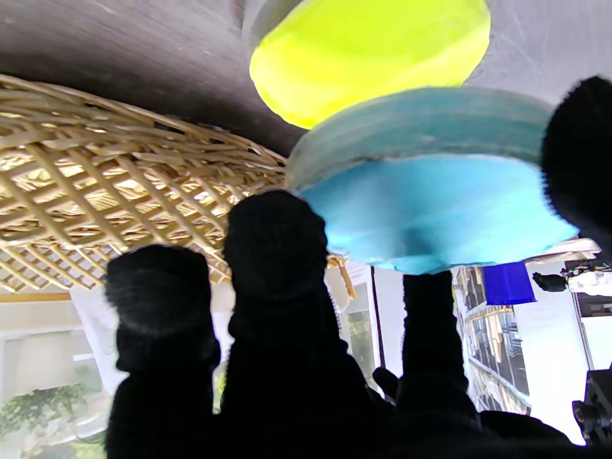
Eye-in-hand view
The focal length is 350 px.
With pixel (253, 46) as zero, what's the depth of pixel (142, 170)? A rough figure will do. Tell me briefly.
3 centimeters more distance.
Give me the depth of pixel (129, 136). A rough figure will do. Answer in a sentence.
I'd estimate 16 centimeters.
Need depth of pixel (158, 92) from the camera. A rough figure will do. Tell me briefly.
Estimated at 16 centimeters.
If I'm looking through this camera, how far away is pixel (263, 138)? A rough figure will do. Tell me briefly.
22 centimeters, roughly.
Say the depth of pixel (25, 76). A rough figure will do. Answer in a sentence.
It's 14 centimeters away.
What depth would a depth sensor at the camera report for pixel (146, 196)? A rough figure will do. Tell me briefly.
Close to 15 centimeters.
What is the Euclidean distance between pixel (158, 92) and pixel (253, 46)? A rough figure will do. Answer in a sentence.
That's roughly 7 centimeters.
